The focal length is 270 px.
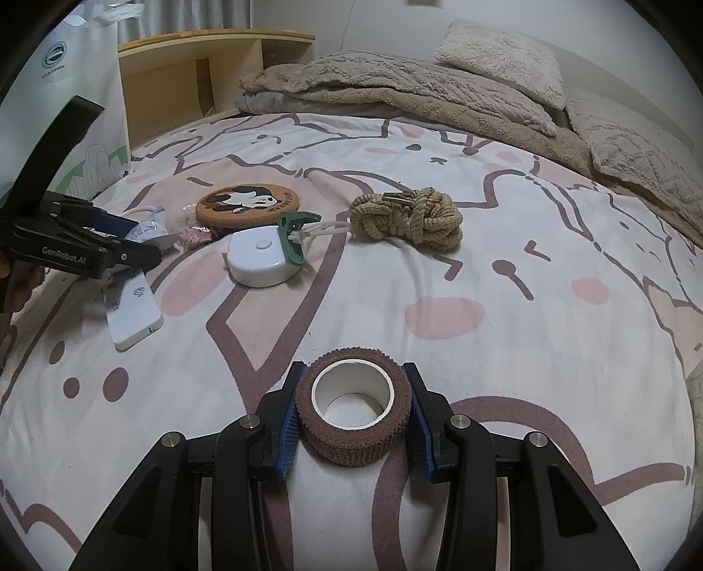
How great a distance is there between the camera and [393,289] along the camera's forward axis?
150mm

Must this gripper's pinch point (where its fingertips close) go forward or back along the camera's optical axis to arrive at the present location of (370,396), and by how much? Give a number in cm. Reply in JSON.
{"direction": "back", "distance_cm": 2.4}

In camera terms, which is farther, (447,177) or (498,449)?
(447,177)

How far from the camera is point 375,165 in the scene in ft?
0.976

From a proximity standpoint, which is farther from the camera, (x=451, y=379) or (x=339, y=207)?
(x=339, y=207)

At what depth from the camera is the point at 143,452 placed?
0.077 metres

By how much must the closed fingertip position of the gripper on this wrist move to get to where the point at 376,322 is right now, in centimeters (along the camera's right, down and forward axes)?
(1.0, -2.6, 0.5)

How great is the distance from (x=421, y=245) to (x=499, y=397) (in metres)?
0.114

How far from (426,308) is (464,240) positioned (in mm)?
80

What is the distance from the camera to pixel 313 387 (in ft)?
0.305

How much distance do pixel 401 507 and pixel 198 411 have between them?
9.1 cm

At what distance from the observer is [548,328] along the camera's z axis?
0.401ft

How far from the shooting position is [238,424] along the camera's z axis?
0.246 ft

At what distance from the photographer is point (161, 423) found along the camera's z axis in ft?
0.295

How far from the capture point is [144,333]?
0.124m

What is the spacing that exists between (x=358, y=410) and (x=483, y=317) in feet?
0.265

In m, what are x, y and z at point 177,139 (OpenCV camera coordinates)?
(-0.395, -0.365, 0.427)

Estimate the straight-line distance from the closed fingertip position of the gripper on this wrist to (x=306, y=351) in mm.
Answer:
28

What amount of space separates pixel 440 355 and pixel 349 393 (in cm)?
4.4

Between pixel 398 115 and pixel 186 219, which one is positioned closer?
pixel 186 219

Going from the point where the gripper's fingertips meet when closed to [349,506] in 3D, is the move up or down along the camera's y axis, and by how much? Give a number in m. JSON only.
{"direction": "down", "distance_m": 0.033}

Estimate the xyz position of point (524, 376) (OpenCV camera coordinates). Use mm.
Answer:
(79, 34, 104)

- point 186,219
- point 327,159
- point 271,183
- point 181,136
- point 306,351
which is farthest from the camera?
point 181,136

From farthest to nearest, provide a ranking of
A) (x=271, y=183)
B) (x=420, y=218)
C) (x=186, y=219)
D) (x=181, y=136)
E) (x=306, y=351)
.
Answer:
(x=181, y=136)
(x=271, y=183)
(x=186, y=219)
(x=420, y=218)
(x=306, y=351)

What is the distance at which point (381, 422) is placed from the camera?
81 millimetres

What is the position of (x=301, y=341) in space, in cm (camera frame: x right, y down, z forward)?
(-2.5, 1.9, 12.7)

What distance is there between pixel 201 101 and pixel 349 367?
1.092 m
